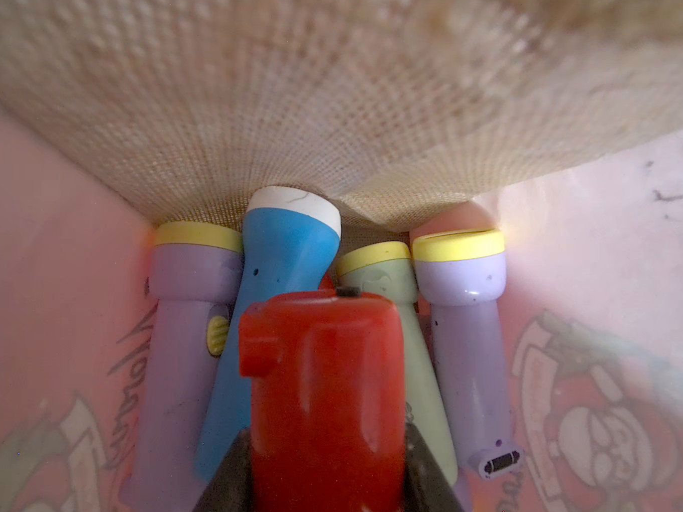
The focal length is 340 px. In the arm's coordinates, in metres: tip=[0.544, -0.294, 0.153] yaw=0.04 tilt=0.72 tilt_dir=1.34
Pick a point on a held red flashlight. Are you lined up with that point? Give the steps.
Held red flashlight: pixel (321, 387)
Spot straight below the gripper: (321, 450)
Error right in the image ~ -0.008 m
Error up in the image ~ 0.020 m
Image right, in the arm's axes = (cos(yaw), sin(yaw)) = (cos(0.04), sin(0.04)) = (0.999, 0.040)
Image up, in the arm's axes = (-sin(yaw), cos(yaw)) = (-0.040, 0.999)
Move = error right * image right + error up * image up = -0.008 * (0.999, 0.040) + 0.020 * (-0.040, 0.999) = (-0.009, 0.020) m
New position = tip + move = (0.544, -0.294) + (-0.009, 0.020) = (0.535, -0.274) m
Length of the move = sqrt((-0.009)**2 + 0.020**2) = 0.022 m
Lined up (within 0.02 m)? 0.022 >= 0.02, so no
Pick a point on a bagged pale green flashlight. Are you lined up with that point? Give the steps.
Bagged pale green flashlight: pixel (426, 379)
Spot straight below the gripper: (321, 450)
Error right in the image ~ 0.070 m
Error up in the image ~ 0.010 m
Image right, in the arm's axes = (cos(yaw), sin(yaw)) = (cos(0.04), sin(0.04)) = (0.999, 0.040)
Image up, in the arm's axes = (-sin(yaw), cos(yaw)) = (-0.040, 0.999)
Move = error right * image right + error up * image up = 0.070 * (0.999, 0.040) + 0.010 * (-0.040, 0.999) = (0.070, 0.013) m
New position = tip + move = (0.544, -0.294) + (0.070, 0.013) = (0.614, -0.281) m
Length of the move = sqrt(0.070**2 + 0.013**2) = 0.071 m
Lined up (within 0.02 m)? 0.071 >= 0.02, so no
